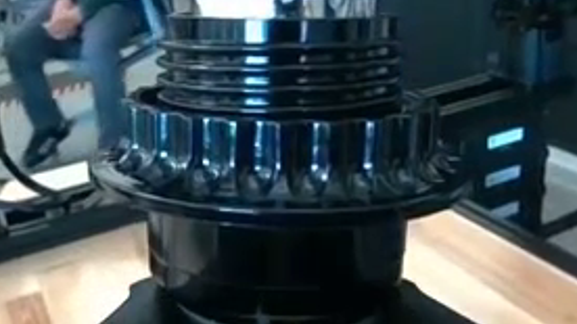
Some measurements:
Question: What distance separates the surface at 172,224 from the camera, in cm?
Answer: 9.0

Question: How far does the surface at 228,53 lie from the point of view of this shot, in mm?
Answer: 86

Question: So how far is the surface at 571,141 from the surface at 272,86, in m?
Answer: 2.569

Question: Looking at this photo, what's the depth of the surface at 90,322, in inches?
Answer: 17.4

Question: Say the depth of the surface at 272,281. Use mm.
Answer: 88

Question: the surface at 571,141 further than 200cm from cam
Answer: Yes.

